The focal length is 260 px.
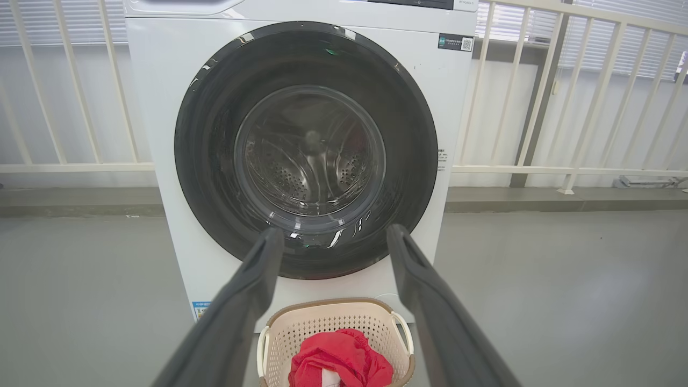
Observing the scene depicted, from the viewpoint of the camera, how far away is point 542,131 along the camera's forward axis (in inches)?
65.24

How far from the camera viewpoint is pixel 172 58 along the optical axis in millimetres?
439

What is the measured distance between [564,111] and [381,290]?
1704mm

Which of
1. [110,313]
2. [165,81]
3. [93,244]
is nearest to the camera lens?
[165,81]

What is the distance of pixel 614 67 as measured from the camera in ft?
4.75

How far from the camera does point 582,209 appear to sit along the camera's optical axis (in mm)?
1619

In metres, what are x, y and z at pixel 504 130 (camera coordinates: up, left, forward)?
(0.495, -1.020, 1.655)

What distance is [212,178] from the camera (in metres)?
0.50

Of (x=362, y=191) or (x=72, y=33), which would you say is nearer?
(x=362, y=191)

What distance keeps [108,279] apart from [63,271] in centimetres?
21.9

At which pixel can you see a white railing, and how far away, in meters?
(543, 91), 1.533 meters

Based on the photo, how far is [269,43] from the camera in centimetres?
41.1

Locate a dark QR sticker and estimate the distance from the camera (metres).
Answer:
[454, 42], 0.476 metres

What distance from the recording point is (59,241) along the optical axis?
3.696ft

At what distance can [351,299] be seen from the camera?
2.193ft

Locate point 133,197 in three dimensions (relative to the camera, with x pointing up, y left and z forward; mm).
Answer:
(58, 1179, 1433)

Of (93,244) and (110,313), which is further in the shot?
(93,244)

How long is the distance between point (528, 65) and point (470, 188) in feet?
2.60

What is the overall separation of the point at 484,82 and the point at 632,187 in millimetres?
1422
